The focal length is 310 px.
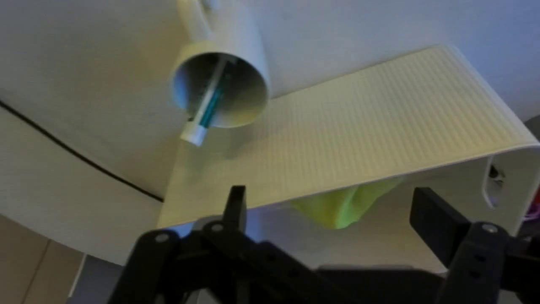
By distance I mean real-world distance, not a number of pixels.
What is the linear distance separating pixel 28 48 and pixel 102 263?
0.89m

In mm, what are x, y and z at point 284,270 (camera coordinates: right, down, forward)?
(4, 32, 86)

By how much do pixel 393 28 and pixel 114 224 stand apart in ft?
2.16

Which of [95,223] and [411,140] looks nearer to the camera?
[411,140]

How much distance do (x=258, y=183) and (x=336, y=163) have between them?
7.8 centimetres

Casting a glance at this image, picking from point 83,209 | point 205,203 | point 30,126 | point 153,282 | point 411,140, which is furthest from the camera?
point 83,209

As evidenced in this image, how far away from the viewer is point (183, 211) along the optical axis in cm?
32.2

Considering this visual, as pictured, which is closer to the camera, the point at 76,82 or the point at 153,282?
the point at 153,282

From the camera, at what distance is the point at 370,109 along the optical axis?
0.986 ft

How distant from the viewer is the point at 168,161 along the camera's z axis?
507mm

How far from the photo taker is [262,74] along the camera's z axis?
0.838 ft

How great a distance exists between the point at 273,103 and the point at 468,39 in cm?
22.8

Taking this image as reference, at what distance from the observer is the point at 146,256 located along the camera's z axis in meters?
0.10

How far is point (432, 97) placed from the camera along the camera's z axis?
0.28 m

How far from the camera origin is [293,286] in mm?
79

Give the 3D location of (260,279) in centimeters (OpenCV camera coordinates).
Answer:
(-0.3, 3.5, 8.5)

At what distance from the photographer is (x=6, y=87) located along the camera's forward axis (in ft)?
1.27
